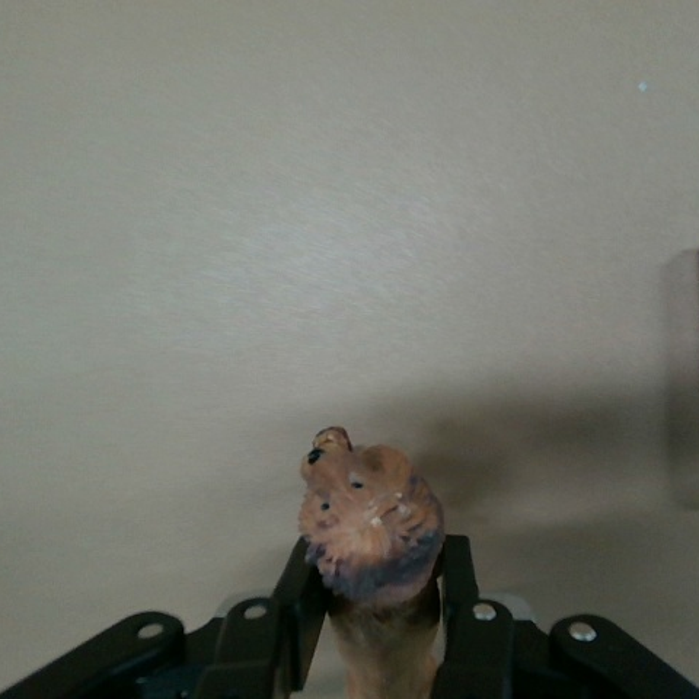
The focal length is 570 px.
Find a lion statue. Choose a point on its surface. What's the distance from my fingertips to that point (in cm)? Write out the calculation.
Where the fingertips would meet: at (382, 569), depth ≈ 16.4 cm
Lion statue: at (370, 536), depth ≈ 12.8 cm
Ahead = object depth − fingertip depth = 12.8 − 16.4 = -3.6 cm
Right of the fingertips ≈ 0.0 cm
Down from the fingertips ≈ -2.1 cm
Distance = √(ahead² + right² + down²) = √((-3.6)² + 0.0² + (-2.1)²) = 4.2 cm
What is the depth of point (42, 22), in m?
0.189
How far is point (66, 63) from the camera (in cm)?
18.9
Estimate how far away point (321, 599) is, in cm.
14.7
